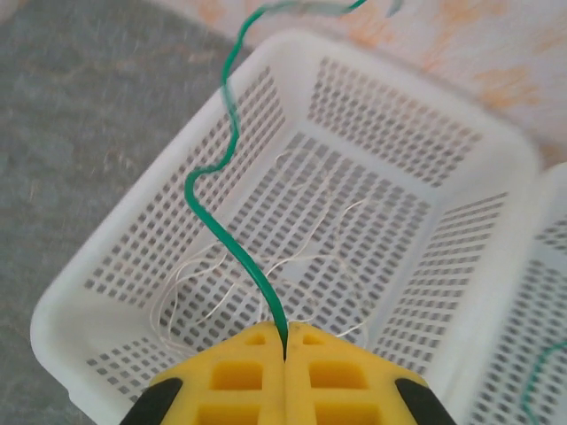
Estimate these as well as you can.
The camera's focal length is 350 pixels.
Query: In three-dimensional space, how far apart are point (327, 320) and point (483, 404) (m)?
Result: 0.154
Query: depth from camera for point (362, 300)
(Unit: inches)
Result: 13.2
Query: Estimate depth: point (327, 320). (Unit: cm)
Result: 33.0
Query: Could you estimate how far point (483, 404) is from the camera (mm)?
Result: 305
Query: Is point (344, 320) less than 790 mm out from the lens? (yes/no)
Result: Yes.
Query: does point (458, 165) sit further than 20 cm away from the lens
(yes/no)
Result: Yes.
